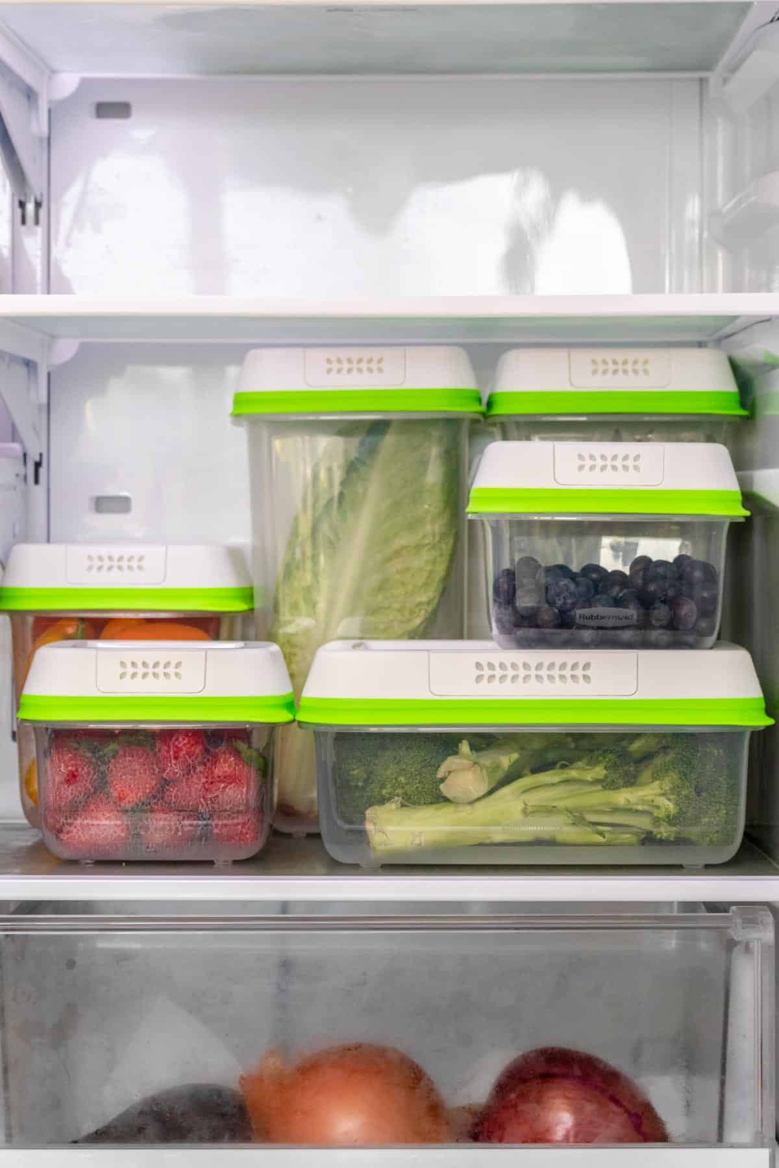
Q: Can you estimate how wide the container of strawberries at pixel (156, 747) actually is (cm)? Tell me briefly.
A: Looks like 16.3 cm.
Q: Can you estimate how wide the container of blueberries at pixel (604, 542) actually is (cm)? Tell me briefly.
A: Looks like 14.8 cm.
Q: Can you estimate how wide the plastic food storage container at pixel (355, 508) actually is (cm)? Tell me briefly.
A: Looks like 14.5 cm.
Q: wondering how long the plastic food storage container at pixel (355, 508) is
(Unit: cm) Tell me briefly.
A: 32.8 cm.
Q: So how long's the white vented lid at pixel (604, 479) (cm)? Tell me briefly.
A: Probably 16.1 cm.
